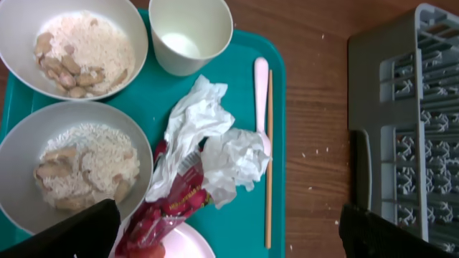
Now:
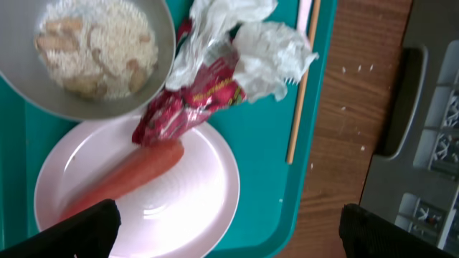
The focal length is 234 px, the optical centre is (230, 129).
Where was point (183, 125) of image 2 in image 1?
[162, 230]
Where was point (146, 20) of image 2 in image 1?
[129, 140]
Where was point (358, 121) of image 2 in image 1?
[326, 197]
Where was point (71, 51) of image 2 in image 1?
[64, 176]
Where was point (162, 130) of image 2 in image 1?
[143, 238]
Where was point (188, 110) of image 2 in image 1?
[165, 218]
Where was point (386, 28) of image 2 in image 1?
[332, 116]
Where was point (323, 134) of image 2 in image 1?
[296, 214]
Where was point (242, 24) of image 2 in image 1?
[208, 137]
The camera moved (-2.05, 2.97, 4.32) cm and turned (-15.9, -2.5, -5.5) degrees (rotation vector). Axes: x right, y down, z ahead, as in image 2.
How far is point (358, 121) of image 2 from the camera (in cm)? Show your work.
Same point in image 1: (326, 197)
Lens distortion: small
Without the rotation = (326, 197) rotated by (15.9, 2.5, 5.5) degrees = (330, 140)
Shift in x = 330 − 358 = -28 px
Pixels from centre = 330 − 230 = 100 px
Depth = (focal length × move right − pixels from centre × move ahead) ÷ shift = (234 × (-2.05) − 100 × 4.32) ÷ (-28) = (-479.7 − 432) ÷ (-28) = -911.7 ÷ (-28) = 32.6 cm
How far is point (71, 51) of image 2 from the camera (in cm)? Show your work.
Same point in image 1: (64, 176)
Lens distortion: small
Without the rotation = (64, 176) rotated by (15.9, 2.5, 5.5) degrees = (80, 95)
Shift in y = 95 − 51 = 44 px
Pixels from centre = 95 − 129 = -34 px
Depth = (focal length × move down − pixels from centre × move ahead) ÷ shift = (234 × 2.97 − (-34) × 4.32) ÷ 44 = (694.98 − (-146.88)) ÷ 44 = 841.86 ÷ 44 = 19.1 cm
